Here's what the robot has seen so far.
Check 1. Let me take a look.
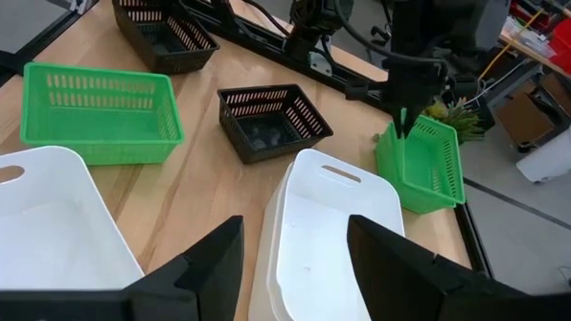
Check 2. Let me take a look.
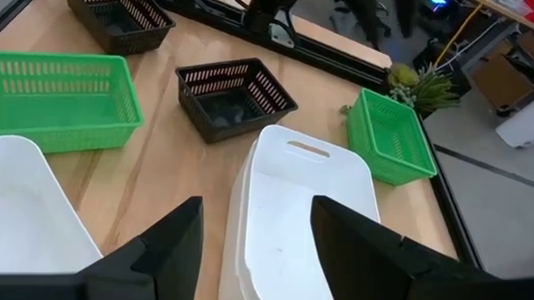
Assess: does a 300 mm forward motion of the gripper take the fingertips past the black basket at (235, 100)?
Nope.
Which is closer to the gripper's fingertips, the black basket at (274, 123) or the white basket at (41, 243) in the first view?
The white basket.
